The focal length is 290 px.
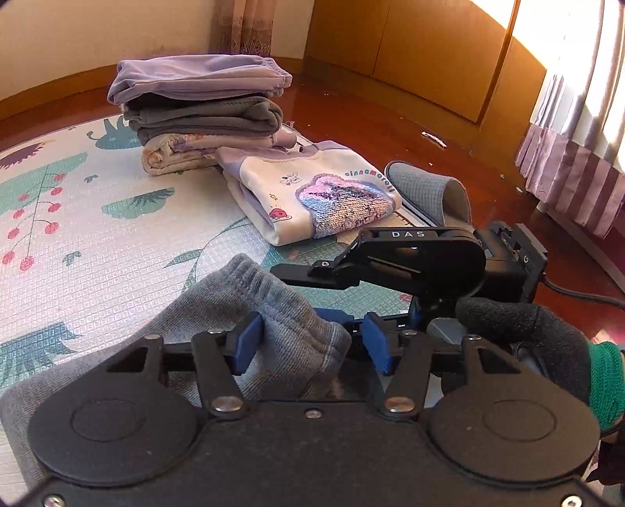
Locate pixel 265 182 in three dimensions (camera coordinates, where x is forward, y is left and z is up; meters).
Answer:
(0.344, 0.059, 0.083)

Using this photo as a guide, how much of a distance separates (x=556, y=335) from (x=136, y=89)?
1.563 feet

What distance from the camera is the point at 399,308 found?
0.955 ft

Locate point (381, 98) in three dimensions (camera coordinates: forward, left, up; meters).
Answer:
(1.129, -0.294, 0.670)

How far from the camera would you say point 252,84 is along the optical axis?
0.383 meters

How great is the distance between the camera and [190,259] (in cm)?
28.6

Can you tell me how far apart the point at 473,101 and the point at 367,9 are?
676mm

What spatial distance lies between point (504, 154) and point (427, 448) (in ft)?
3.418

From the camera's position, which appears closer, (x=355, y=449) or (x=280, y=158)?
(x=355, y=449)

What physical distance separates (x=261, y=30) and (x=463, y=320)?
1419 millimetres

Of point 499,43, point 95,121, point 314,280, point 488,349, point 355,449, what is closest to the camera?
point 355,449

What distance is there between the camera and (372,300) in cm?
29.3

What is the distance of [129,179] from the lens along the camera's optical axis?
1.223 ft

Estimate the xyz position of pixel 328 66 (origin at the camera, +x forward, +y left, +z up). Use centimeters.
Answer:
(130.1, -7.6, 96.8)

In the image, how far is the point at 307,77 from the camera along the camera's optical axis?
139.3 centimetres

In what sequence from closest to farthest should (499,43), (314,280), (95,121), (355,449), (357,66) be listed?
(355,449), (314,280), (95,121), (499,43), (357,66)

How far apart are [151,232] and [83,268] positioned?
94mm

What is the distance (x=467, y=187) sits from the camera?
63.8cm

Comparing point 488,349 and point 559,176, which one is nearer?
point 488,349

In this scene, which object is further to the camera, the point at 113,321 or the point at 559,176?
the point at 559,176

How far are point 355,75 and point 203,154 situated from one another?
43.24 inches

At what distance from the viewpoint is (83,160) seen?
39.6cm

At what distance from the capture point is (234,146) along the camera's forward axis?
41.4cm
